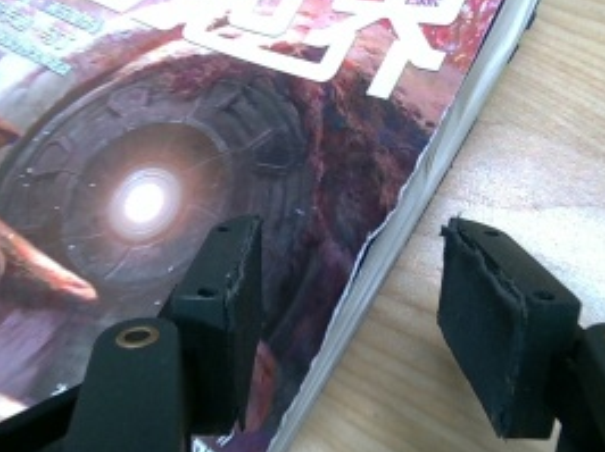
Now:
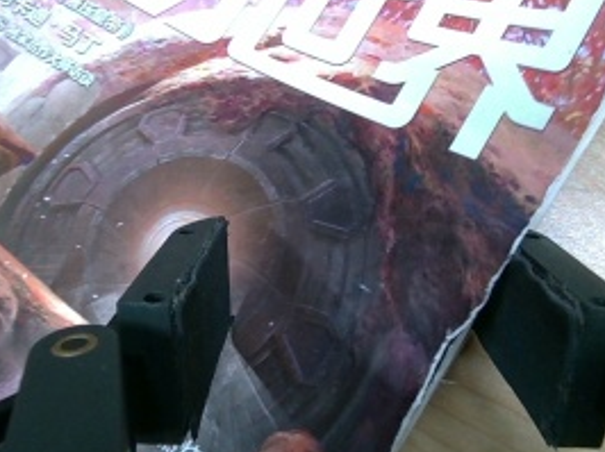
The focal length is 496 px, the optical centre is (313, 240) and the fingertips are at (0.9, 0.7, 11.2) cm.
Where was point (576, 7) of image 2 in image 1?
out of view
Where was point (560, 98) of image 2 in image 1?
[450, 45]
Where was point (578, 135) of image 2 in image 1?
[464, 70]
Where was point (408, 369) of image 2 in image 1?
[337, 271]
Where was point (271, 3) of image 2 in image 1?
out of view
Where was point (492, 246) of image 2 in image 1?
[401, 164]
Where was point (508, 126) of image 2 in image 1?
[411, 70]
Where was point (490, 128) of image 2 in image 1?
[397, 73]
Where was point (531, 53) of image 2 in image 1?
[427, 13]
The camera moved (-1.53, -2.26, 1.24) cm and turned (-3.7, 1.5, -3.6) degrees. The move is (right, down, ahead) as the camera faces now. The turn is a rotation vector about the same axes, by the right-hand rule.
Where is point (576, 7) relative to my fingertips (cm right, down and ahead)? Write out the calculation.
Same point in image 1: out of view, so can't triangulate
Depth ≈ 10.3 cm
Right of the camera = (x − centre x) × depth / focal length = (576 − 313) × 10.3 / 496 = 5.5 cm
Down from the camera = (y − centre y) × depth / focal length = (7 − 240) × 10.3 / 496 = -4.8 cm
Offset = (right, down, depth) − fingertips = (5.5, -4.8, 10.3) − (0.9, 0.7, 11.2) = (4.6, -5.5, -0.9) cm
Would the fingertips close on that exact spot? no
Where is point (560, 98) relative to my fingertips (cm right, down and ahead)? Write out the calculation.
Same point in image 1: (450, 45)
Lens distortion: small
Corrected for the turn = (450, 45) rotated by (3.7, -1.5, 3.6) degrees = (453, 18)
Shift in x = 453 − 560 = -107 px
Pixels from centre = 453 − 313 = 140 px
Depth = (focal length × move right − pixels from centre × move ahead) / shift = (496 × (-1.53) − 140 × 1.24) / (-107) = (-758.88 − 173.6) / (-107) = -932.48 / (-107) = 8.7 cm
Right of the camera = (x − centre x) × depth / focal length = (560 − 313) × 8.7 / 496 = 4.3 cm
Down from the camera = (y − centre y) × depth / focal length = (98 − 240) × 8.7 / 496 = -2.5 cm
Offset = (right, down, depth) − fingertips = (4.3, -2.5, 8.7) − (0.9, 0.7, 11.2) = (3.4, -3.2, -2.5) cm
Would the fingertips close on that exact spot? no
